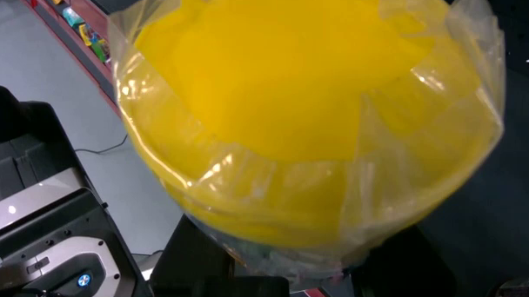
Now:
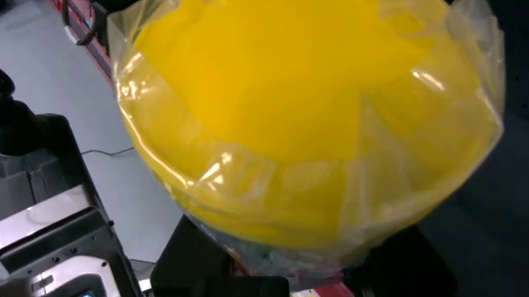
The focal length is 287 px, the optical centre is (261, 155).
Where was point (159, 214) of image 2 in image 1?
[152, 209]
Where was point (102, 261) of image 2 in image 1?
[98, 240]
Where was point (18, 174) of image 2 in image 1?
[4, 160]
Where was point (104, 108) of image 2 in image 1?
[89, 107]
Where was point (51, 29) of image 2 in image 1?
[27, 30]
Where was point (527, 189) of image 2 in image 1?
[514, 129]
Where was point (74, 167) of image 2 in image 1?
[62, 151]
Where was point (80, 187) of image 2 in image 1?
[70, 170]
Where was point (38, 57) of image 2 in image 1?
[15, 59]
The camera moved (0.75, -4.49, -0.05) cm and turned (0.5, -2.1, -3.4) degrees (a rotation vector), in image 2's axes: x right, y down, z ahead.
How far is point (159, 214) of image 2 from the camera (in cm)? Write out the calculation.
Match in image 1: (152, 209)
Lens distortion: small
Without the rotation = (152, 209) rotated by (-0.5, 2.1, 3.4) degrees = (161, 205)
Shift in y = 205 - 214 = -9 px, too small to triangulate
Depth by eye ~ 134.3 cm
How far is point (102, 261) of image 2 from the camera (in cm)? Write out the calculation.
Match in image 1: (98, 240)
Lens distortion: small
Without the rotation = (98, 240) rotated by (-0.5, 2.1, 3.4) degrees = (107, 232)
Shift in y = 232 - 261 = -29 px
Pixels from centre = 232 - 155 = 77 px
Depth = (focal length * move down - pixels from centre * move ahead) / shift = (287 * (-4.49) - 77 * (-0.05)) / (-29) = (-1288.63 - (-3.85)) / (-29) = -1284.78 / (-29) = 44.3 cm
